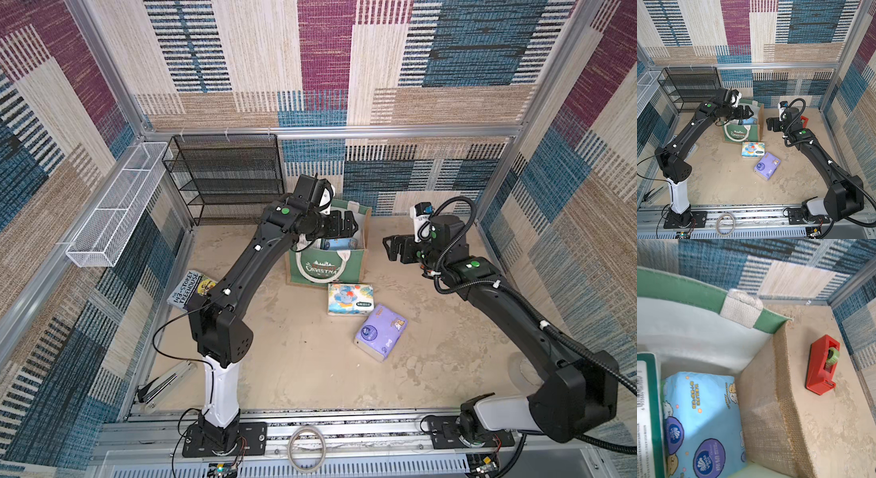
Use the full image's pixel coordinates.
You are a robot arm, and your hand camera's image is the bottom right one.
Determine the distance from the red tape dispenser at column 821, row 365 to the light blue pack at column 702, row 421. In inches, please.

about 13.6 inches

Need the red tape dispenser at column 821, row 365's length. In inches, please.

about 6.6 inches

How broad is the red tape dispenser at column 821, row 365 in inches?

about 3.0 inches

